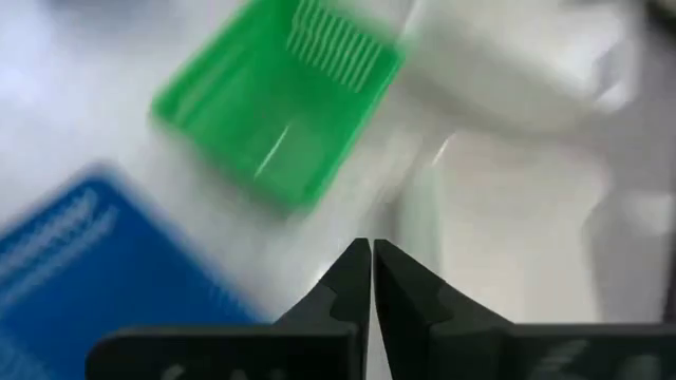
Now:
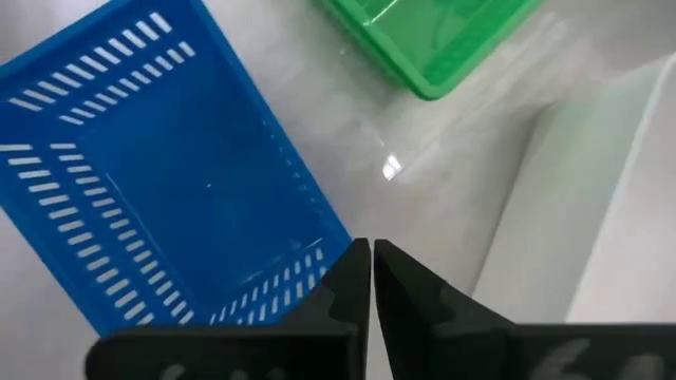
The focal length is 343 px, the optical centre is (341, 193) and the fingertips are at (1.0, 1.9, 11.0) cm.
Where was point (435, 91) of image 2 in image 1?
[311, 201]
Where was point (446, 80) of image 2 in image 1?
[316, 190]
